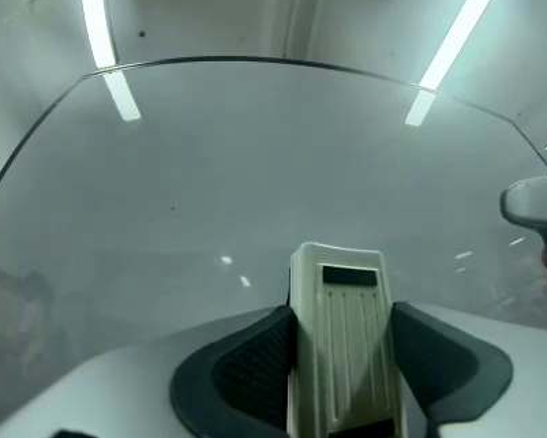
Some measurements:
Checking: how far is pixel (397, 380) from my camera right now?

Pixel (397, 380) is at a depth of 7.2 cm.

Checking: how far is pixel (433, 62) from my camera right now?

Pixel (433, 62) is at a depth of 105.3 cm.

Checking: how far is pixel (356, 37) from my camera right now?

Pixel (356, 37) is at a depth of 155.7 cm.

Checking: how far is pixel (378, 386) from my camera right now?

Pixel (378, 386) is at a depth of 7.2 cm.

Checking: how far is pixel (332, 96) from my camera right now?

Pixel (332, 96) is at a depth of 28.5 cm.

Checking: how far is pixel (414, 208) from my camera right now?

Pixel (414, 208) is at a depth of 17.4 cm.

